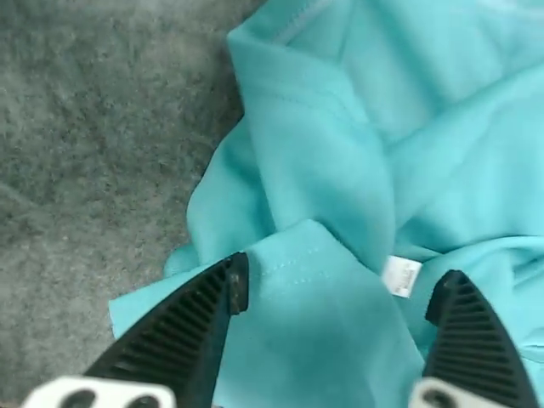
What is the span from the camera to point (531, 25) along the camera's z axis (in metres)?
0.17

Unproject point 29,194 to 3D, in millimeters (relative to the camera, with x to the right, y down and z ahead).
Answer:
(-100, -4, 153)

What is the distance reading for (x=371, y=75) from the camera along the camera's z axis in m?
0.16

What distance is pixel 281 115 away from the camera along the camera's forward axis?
0.457 ft

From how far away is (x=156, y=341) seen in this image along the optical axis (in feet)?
0.29

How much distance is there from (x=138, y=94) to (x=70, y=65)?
2.7cm

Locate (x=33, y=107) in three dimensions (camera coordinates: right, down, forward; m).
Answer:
(-0.094, -0.037, 0.147)

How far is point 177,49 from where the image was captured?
5.96 inches

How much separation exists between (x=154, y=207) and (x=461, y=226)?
0.431 ft

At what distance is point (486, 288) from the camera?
164mm

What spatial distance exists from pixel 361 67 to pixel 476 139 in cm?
6.0

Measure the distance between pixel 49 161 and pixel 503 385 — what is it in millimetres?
164

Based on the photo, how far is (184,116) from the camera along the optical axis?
0.16 meters

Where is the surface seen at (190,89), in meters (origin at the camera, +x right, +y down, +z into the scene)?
(-0.036, -0.046, 0.155)

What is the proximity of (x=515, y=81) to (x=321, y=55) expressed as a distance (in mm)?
91

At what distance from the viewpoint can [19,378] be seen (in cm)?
16.8

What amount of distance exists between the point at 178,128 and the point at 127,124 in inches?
0.78

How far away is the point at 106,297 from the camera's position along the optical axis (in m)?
0.17
